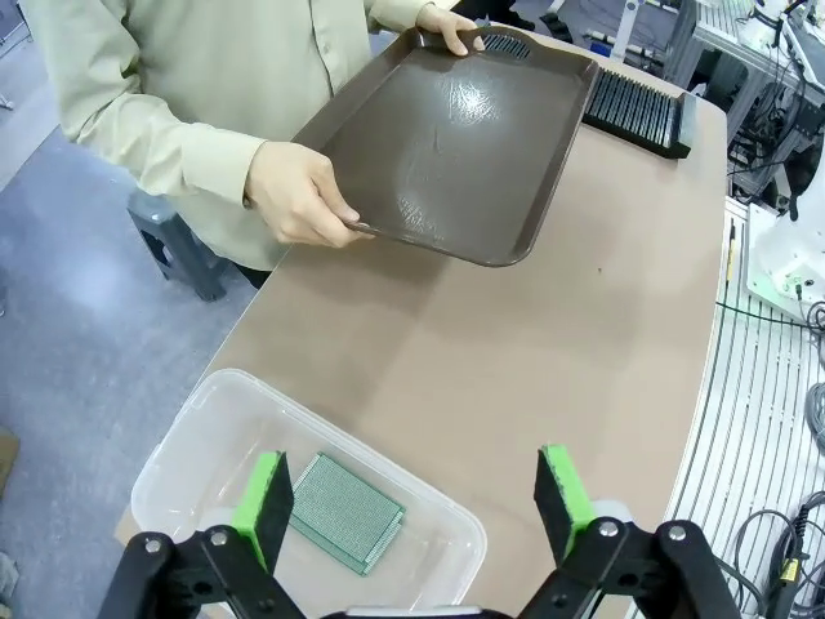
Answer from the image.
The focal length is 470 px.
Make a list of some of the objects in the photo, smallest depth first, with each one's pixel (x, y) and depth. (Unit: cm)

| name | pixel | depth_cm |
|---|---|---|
| clear plastic bin | [195, 479] | 48.4 |
| black slotted rack | [620, 106] | 74.5 |
| gray plastic stool | [173, 245] | 135.2 |

